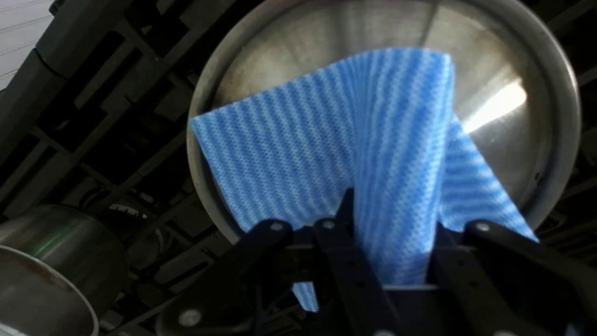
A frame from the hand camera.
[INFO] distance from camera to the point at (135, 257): 43.9 centimetres.
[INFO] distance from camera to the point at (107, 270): 35.3 centimetres.
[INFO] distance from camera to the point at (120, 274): 37.7 centimetres.
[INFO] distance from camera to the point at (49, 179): 36.2 centimetres.
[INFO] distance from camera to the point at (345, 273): 9.2 centimetres.
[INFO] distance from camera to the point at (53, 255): 30.9 centimetres.
